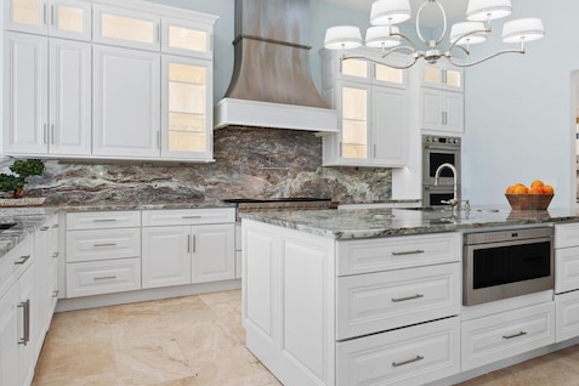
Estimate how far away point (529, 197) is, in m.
2.88
